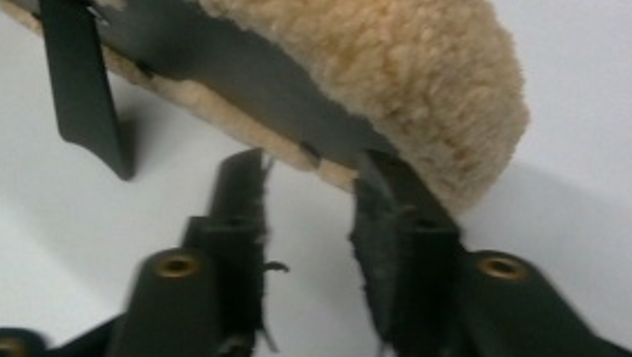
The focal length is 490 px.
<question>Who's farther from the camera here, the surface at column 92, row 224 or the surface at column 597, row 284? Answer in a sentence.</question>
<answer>The surface at column 92, row 224 is farther.</answer>
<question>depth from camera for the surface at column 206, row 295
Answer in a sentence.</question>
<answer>It's 65mm away.</answer>
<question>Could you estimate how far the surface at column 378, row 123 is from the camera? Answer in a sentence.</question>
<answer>That's 79mm.</answer>
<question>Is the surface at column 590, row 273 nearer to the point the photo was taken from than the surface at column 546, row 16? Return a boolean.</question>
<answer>true</answer>
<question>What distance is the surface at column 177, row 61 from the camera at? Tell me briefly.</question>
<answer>Approximately 173mm.</answer>
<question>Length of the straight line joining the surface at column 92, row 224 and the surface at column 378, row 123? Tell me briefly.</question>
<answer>Roughly 153mm.</answer>
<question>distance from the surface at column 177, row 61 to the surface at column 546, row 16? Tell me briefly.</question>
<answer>Around 163mm.</answer>
